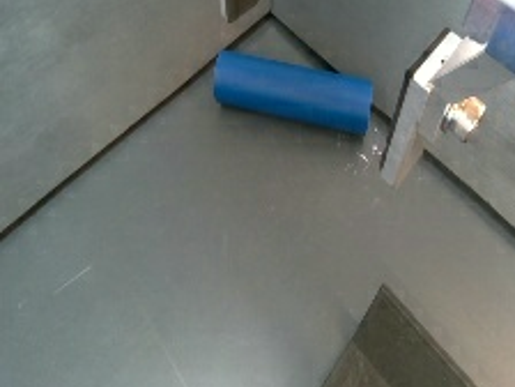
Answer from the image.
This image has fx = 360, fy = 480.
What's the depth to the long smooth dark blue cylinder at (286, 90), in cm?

Its depth is about 33.6 cm.

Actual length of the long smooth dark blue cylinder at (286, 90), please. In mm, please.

I'd guess 145 mm.

